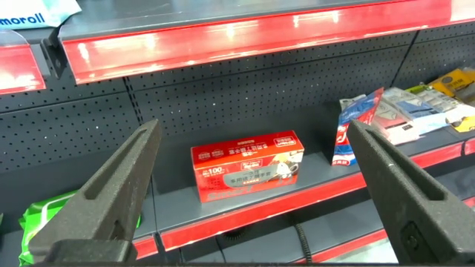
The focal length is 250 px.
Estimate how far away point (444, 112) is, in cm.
73.5
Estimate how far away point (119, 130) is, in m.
0.695
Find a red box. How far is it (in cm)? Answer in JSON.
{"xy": [249, 165], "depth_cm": 51.7}
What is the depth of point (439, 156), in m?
0.704
